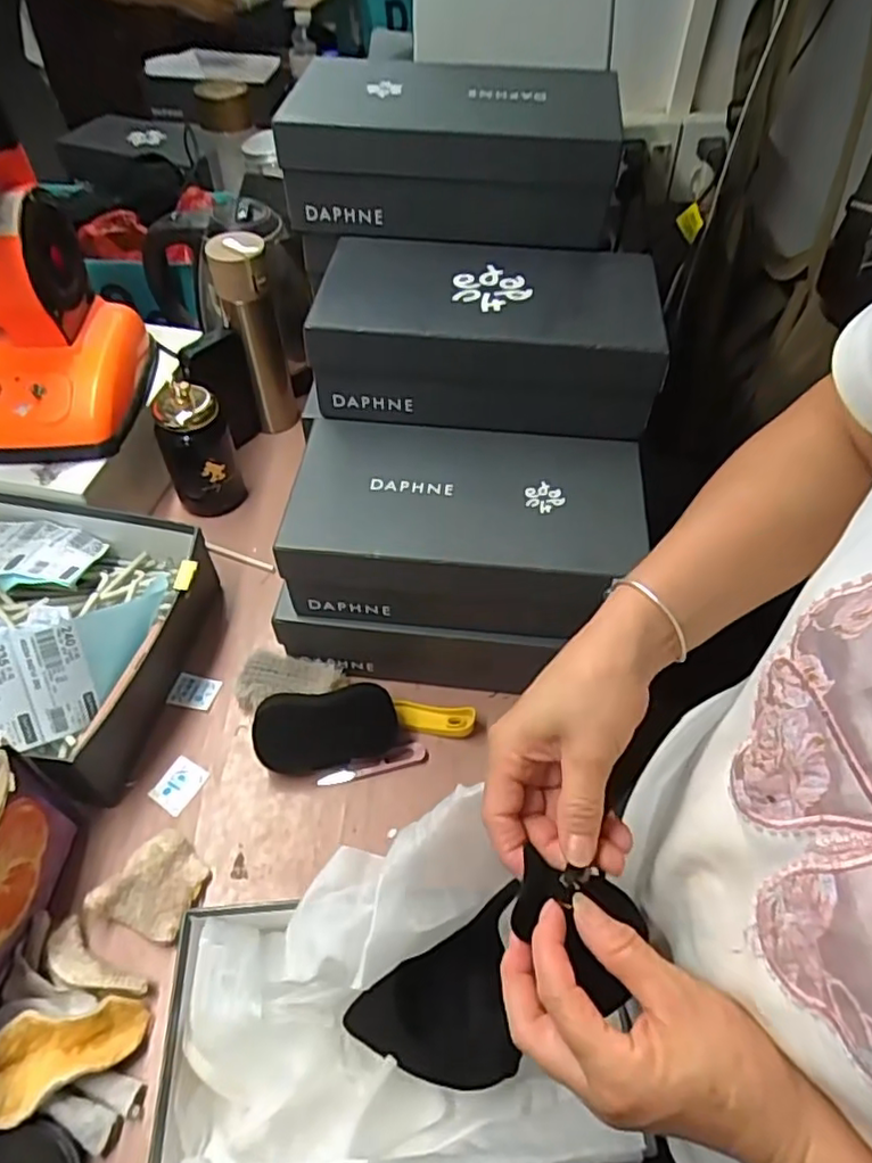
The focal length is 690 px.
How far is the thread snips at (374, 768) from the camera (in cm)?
63.8
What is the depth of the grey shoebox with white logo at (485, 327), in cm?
64.0
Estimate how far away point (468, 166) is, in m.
0.605
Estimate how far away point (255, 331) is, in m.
0.812
